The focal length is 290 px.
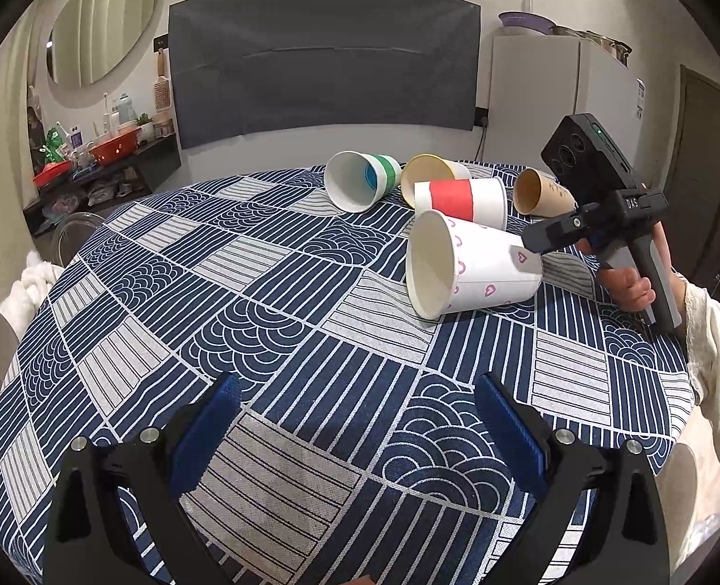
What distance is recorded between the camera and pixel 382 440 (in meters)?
0.137

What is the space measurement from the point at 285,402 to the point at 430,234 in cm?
14.1

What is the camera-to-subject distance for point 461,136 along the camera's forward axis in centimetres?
104.2

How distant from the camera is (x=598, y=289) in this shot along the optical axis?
0.777 ft

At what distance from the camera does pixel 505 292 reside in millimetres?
182

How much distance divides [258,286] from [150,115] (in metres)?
1.031

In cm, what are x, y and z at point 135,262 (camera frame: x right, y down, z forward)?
(-25.5, -3.5, 25.6)

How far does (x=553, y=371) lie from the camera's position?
16.6 cm

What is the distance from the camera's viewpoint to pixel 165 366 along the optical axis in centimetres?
16.1

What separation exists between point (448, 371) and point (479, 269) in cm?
6.6

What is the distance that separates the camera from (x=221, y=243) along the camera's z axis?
11.11 inches

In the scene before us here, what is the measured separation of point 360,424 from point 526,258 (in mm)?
154

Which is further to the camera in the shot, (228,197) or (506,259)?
(228,197)

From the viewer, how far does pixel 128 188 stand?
2.090 feet

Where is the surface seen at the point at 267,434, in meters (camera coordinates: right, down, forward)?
(-0.049, 0.075, 0.135)

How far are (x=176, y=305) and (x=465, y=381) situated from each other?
225 millimetres

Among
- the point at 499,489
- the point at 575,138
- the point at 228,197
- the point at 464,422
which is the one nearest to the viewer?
the point at 499,489

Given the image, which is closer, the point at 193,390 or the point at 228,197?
the point at 193,390

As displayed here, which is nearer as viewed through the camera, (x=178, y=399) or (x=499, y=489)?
(x=499, y=489)

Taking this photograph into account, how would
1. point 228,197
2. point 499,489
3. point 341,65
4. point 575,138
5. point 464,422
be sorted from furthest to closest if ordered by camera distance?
point 341,65 > point 228,197 > point 575,138 > point 464,422 > point 499,489

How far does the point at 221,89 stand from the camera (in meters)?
0.730

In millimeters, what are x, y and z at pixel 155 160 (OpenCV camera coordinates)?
(-632, -410, 669)

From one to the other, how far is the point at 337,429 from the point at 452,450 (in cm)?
6.2
